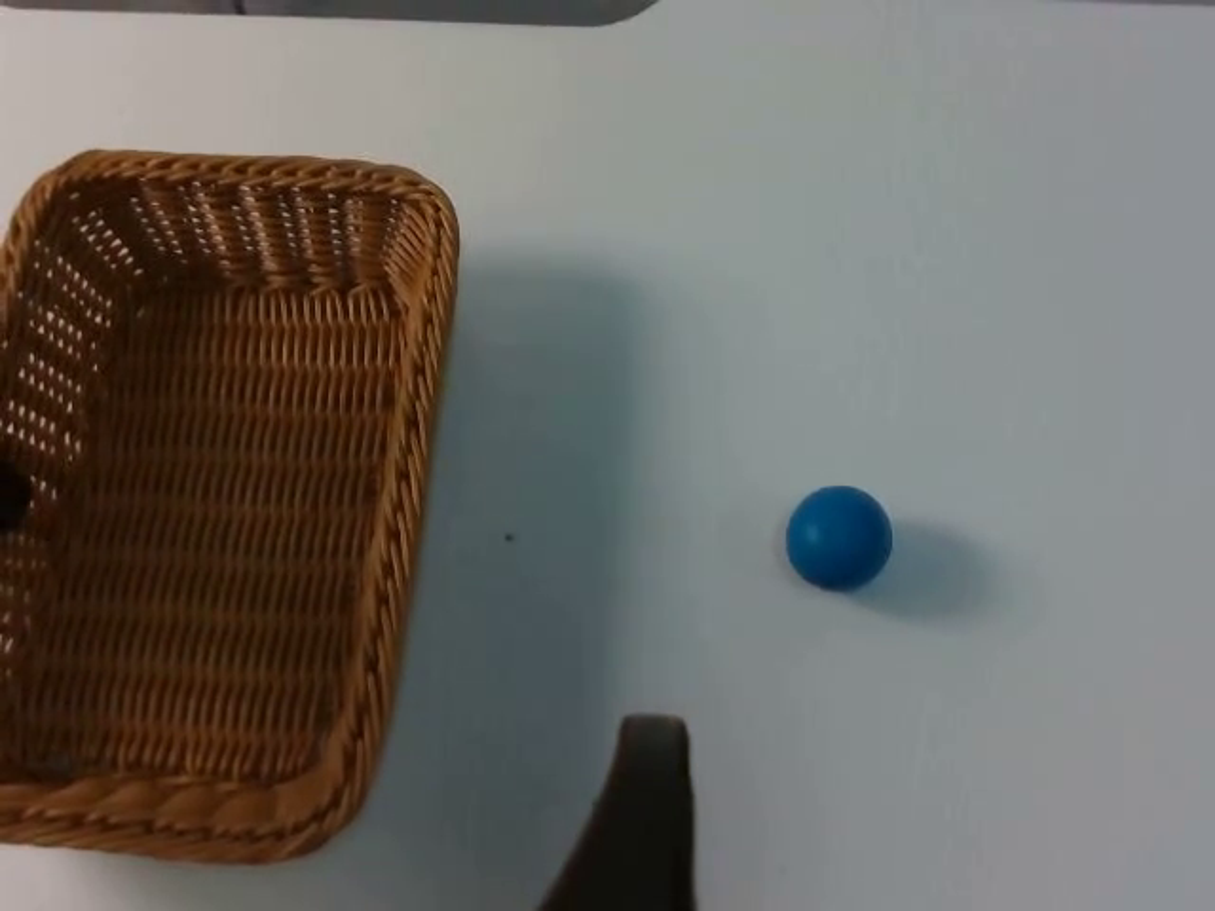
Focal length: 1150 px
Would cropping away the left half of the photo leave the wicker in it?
no
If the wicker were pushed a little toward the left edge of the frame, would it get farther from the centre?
yes
